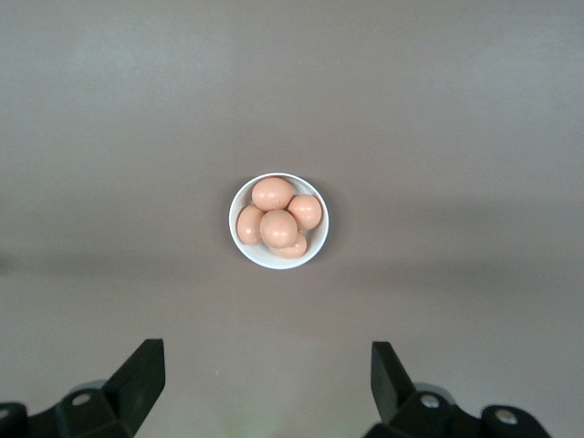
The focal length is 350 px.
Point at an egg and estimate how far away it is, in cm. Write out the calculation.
Pixel: (278, 228)
Endpoints: (279, 210), (279, 248)
Size in pixels = 248 - 210 = 38 px
Real size ≈ 4.4 cm
Depth = focal length × real size / size in pixels = 350 × 4.4 / 38 = 40.5 cm
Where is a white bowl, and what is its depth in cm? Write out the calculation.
Pixel: (260, 255)
Endpoints: (229, 220), (328, 220)
Size in pixels = 328 - 229 = 99 px
Real size ≈ 11.9 cm
Depth = focal length × real size / size in pixels = 350 × 11.9 / 99 = 42.1 cm
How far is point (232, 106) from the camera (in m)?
0.432
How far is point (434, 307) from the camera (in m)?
0.490
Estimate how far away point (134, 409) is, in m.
0.121
